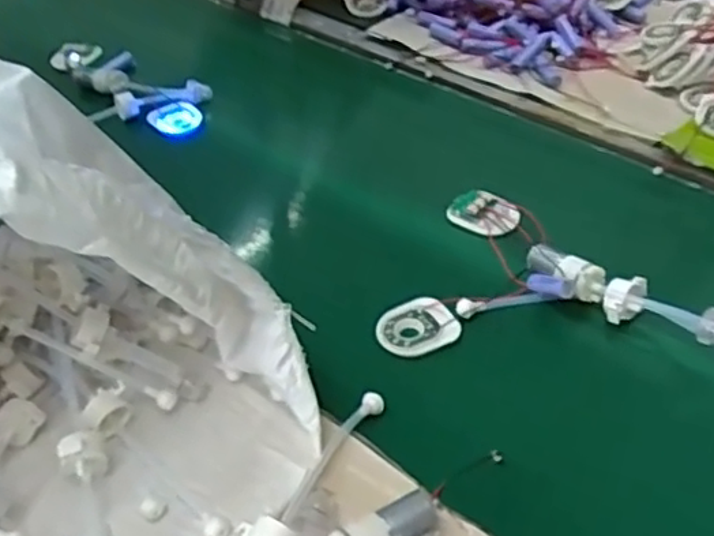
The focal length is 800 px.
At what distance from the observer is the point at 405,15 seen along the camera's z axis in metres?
0.975

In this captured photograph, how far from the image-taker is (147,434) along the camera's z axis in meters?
0.535

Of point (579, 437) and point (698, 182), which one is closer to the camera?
point (579, 437)

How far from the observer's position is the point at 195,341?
1.876ft

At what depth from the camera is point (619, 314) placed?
1.886ft

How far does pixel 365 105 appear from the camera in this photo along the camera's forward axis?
101.3 centimetres

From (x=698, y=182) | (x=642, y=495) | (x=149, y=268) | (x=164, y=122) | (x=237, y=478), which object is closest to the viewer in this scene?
(x=149, y=268)

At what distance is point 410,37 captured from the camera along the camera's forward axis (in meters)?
0.941

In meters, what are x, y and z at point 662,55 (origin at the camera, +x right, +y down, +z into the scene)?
(0.326, -0.226, 0.847)

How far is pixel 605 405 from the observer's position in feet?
1.956

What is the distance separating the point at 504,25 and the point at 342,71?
0.218 metres

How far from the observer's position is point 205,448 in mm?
522

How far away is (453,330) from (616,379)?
0.426 ft

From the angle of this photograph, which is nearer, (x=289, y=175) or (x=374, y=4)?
(x=374, y=4)

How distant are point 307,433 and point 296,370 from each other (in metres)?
0.038

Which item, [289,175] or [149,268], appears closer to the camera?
[149,268]

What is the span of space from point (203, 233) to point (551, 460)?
1.026ft

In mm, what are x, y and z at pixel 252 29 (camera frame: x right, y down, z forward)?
(-143, -328, 1109)

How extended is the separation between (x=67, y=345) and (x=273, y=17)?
630 millimetres

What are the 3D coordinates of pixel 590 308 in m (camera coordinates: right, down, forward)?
(0.177, 0.031, 0.603)

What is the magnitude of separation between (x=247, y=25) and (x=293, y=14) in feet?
0.352

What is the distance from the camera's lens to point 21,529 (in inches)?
18.26

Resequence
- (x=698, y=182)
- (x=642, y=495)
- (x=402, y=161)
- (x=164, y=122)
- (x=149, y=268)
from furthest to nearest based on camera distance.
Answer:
(x=402, y=161) → (x=164, y=122) → (x=698, y=182) → (x=642, y=495) → (x=149, y=268)
